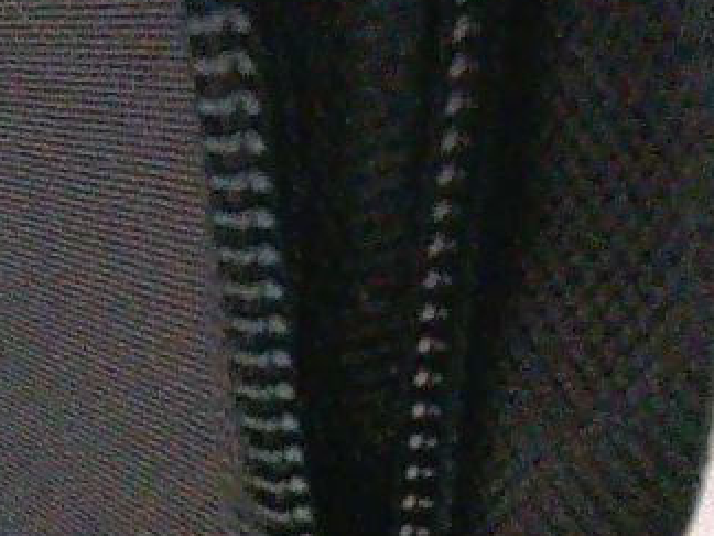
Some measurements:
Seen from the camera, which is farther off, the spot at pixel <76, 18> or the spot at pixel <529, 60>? spot at pixel <76, 18>
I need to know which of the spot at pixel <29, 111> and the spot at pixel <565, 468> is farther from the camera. spot at pixel <29, 111>
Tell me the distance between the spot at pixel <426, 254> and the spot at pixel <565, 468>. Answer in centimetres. 1.8
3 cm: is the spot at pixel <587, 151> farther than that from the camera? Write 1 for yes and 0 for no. 1
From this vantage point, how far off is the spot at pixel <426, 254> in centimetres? 6.2
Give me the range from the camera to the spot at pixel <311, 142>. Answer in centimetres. 6.2
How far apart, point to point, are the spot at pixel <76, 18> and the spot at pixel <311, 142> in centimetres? 10.9
